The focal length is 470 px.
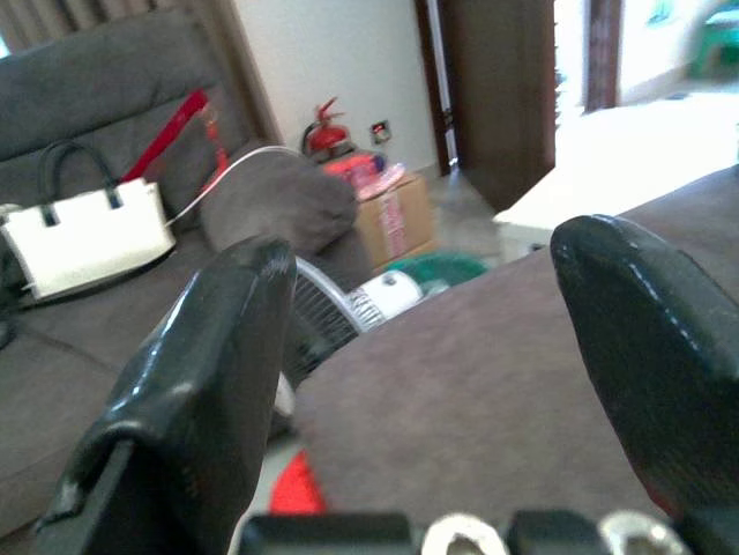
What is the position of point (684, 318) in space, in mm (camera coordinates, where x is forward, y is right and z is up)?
(63, 44, -7)

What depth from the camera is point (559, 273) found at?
9.7 cm

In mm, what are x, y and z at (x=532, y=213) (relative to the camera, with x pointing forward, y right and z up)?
(1029, 373, 124)

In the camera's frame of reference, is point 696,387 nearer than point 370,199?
Yes

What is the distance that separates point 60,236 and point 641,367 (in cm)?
115.4

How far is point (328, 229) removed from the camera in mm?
845

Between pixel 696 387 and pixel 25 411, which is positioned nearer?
pixel 696 387

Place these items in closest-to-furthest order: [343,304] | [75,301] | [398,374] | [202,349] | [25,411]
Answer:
[202,349], [398,374], [343,304], [25,411], [75,301]

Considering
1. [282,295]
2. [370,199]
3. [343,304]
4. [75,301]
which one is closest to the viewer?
[282,295]

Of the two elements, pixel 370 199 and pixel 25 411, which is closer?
pixel 25 411

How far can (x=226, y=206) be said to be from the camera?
0.958 metres

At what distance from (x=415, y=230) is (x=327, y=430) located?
2.829ft

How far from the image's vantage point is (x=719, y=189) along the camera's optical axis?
0.571 metres

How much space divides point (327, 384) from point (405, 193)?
0.798 meters

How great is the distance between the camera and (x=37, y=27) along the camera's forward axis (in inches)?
50.45

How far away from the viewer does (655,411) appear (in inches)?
2.72

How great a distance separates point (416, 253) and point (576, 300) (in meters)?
1.147

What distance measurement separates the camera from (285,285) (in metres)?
0.088

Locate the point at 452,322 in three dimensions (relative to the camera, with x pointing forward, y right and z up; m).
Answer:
(0.441, 0.082, -0.050)

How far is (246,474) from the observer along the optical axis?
0.070m

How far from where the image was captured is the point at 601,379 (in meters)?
0.083

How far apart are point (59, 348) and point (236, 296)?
0.941 m

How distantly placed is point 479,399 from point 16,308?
39.33 inches
